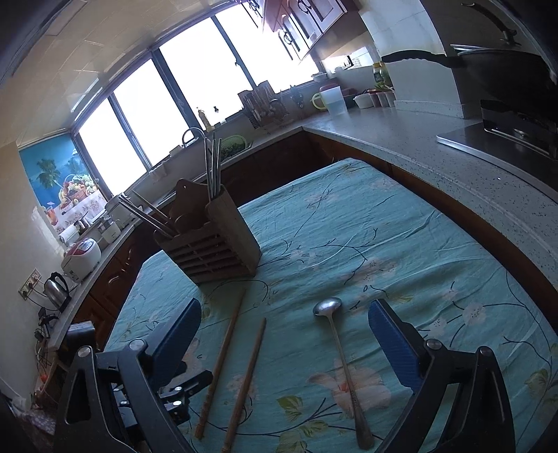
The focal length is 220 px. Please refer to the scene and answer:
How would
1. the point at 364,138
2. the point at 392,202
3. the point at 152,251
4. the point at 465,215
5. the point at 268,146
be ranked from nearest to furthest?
the point at 465,215 < the point at 392,202 < the point at 364,138 < the point at 268,146 < the point at 152,251

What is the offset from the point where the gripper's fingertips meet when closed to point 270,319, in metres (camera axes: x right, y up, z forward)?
(-0.017, -0.063, 0.123)

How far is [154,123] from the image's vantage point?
5.405 feet

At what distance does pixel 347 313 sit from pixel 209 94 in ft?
7.143

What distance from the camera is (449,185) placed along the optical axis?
224 mm

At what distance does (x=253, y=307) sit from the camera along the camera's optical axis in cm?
28.1

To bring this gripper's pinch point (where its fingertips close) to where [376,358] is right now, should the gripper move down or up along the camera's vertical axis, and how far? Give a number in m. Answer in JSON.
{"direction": "down", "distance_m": 0.071}

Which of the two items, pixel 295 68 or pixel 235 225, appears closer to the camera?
pixel 235 225

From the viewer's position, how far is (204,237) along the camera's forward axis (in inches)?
11.75

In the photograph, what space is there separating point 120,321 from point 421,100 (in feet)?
3.696

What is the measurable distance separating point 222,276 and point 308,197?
0.244 meters

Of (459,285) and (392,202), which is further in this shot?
(392,202)

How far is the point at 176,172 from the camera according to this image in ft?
5.896

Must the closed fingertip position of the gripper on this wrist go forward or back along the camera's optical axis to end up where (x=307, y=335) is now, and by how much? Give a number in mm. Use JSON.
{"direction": "forward", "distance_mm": 84}

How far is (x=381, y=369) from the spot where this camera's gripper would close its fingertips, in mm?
117

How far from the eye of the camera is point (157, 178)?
1.753m

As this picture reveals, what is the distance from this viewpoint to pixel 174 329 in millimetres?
80

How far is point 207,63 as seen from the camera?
1.449m

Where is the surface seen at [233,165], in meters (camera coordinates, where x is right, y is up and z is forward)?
(-0.310, 0.459, 1.265)

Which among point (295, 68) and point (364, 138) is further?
point (295, 68)

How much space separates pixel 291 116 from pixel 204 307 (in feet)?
5.419

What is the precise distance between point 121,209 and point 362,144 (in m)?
1.926

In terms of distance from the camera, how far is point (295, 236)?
367mm

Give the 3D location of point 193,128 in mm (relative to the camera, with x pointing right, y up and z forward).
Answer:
(-812, 995, 1629)

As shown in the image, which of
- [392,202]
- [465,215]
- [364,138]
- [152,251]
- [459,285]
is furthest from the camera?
[152,251]

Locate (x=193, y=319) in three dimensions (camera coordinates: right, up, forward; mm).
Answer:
(-46, -41, 97)

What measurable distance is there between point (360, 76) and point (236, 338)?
5.376ft
